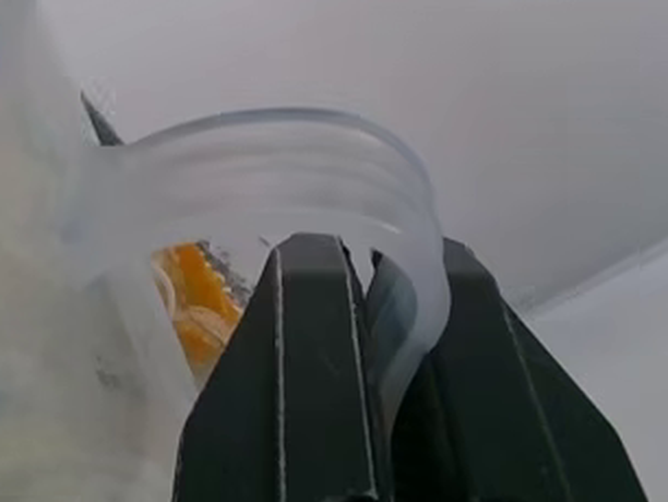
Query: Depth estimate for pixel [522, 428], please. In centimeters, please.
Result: 6.9 cm
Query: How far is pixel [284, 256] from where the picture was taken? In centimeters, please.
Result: 8.2 cm
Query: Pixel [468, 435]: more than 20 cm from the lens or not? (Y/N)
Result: N
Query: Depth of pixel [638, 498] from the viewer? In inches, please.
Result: 2.7 in
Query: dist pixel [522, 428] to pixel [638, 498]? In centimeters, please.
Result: 0.9 cm
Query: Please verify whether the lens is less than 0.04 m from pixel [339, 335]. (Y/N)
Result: N
